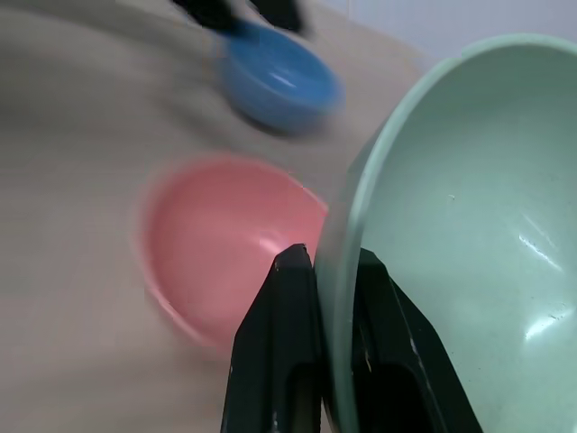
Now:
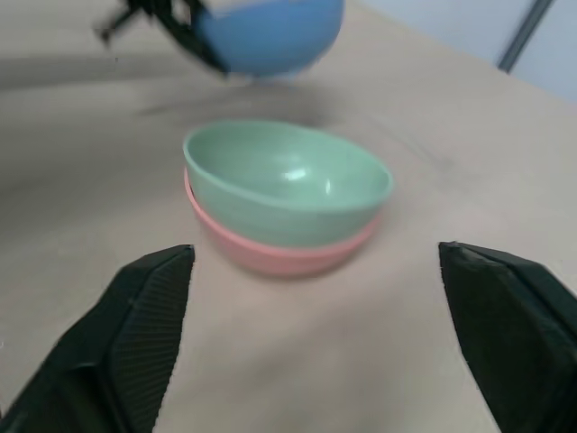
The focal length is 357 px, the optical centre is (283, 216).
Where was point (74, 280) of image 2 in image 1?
out of view
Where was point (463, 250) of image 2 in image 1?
on the gripper
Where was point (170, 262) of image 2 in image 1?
on the gripper
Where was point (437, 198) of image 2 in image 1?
hidden
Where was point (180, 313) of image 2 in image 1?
on the gripper
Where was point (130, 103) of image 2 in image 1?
[126, 73]
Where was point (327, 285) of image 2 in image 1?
hidden
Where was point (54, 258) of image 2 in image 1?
out of view
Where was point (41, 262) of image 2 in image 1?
out of view
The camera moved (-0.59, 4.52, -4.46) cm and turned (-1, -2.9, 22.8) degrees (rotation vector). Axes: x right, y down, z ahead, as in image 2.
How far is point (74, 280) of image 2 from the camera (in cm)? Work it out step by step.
Match in image 1: out of view, so can't triangulate
Depth: about 22.5 cm
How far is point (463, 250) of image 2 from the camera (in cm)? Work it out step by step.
Match in image 1: it moves with the camera, so can't triangulate
Depth: about 8.8 cm
